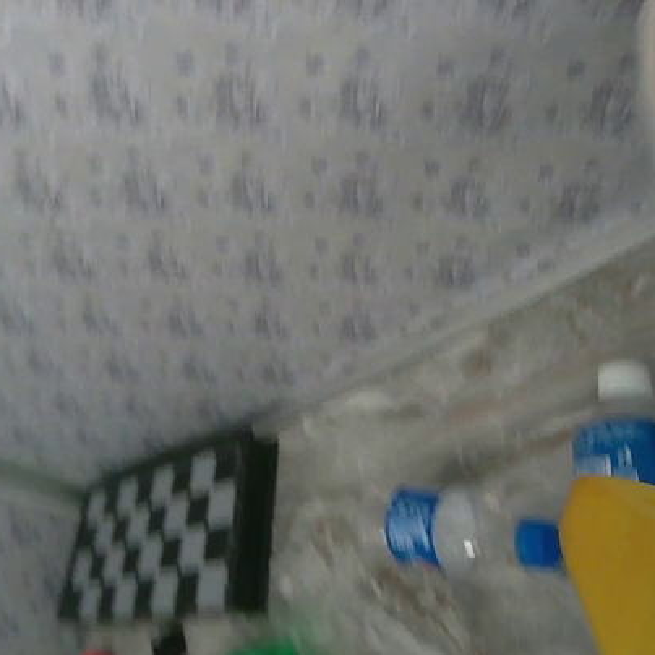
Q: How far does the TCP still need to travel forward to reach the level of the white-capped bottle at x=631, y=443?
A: I'd say 0.216 m.
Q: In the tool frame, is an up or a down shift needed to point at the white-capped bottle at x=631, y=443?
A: Move the gripper down.
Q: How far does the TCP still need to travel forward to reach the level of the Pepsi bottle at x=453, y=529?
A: I'd say 0.248 m.
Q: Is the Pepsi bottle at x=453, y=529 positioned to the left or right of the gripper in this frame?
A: My answer: right.
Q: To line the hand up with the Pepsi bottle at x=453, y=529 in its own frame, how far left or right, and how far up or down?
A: Shift 0.145 m right and 0.274 m down.
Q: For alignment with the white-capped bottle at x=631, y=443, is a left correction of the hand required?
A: No.
